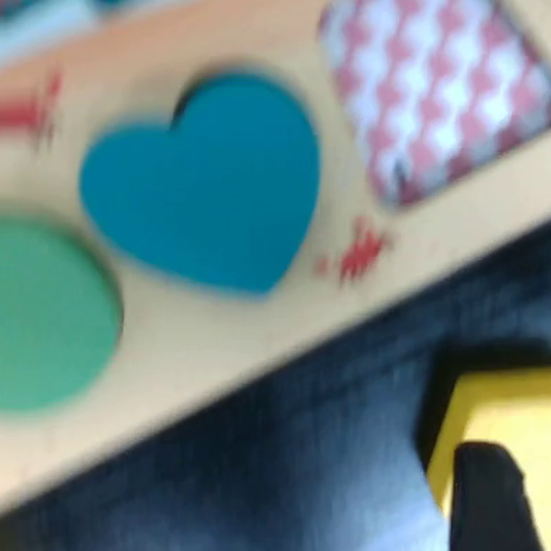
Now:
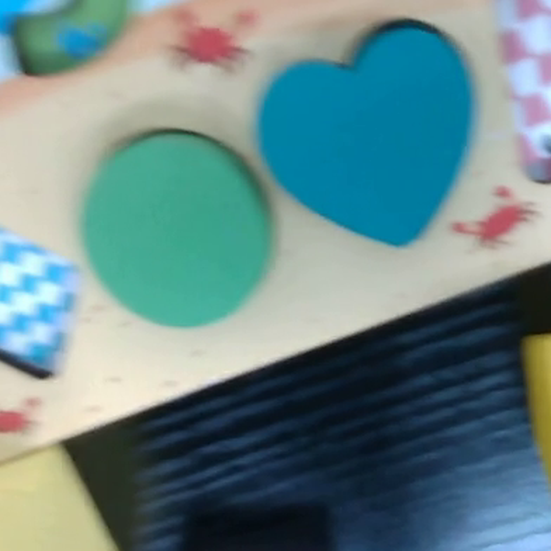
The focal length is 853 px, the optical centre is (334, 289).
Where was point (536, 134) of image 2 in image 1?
[384, 162]
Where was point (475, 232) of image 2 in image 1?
[337, 271]
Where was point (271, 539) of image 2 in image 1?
out of view
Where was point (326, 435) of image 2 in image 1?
[211, 494]
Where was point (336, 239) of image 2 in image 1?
[190, 299]
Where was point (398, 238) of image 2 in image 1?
[258, 292]
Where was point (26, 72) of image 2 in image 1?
out of view
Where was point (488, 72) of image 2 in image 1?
[326, 106]
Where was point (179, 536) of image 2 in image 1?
out of view
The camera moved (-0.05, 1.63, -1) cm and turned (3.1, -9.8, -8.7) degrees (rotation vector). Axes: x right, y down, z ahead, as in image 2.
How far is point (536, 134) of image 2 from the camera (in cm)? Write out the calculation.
In image 1: (384, 162)
Lens distortion: small
Without the rotation = (384, 162) rotated by (-3.1, 9.8, 8.7) degrees = (548, 226)
Disparity in y = 226 − 134 = 92 px
Pixels from centre = 226 − 289 = -63 px
Depth = (focal length × move down − pixels from centre × move ahead) ÷ disparity = (853 × 1.63 − (-63) × (-1)) ÷ 92 = (1390.39 − 63) ÷ 92 = 1327.39 ÷ 92 = 14.4 cm
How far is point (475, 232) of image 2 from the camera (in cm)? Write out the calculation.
In image 1: (337, 271)
Lens distortion: small
Without the rotation = (337, 271) rotated by (-3.1, 9.8, 8.7) degrees = (483, 329)
Disparity in y = 329 − 232 = 97 px
Pixels from centre = 329 − 289 = 40 px
Depth = (focal length × move down − pixels from centre × move ahead) ÷ disparity = (853 × 1.63 − 40 × (-1)) ÷ 97 = (1390.39 − (-40)) ÷ 97 = 1430.39 ÷ 97 = 14.7 cm
